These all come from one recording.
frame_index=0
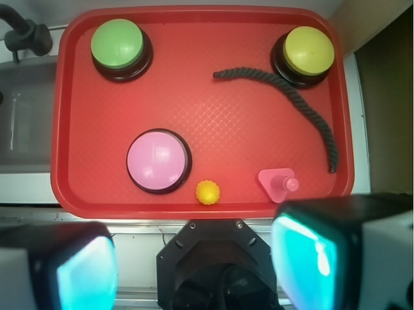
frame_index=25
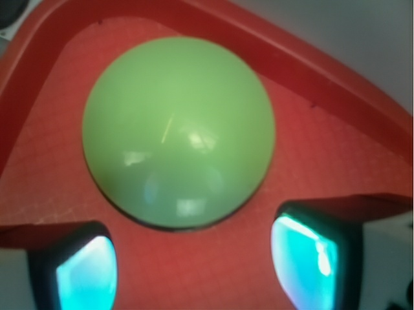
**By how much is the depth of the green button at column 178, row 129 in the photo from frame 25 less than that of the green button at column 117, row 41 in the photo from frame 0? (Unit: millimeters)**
193

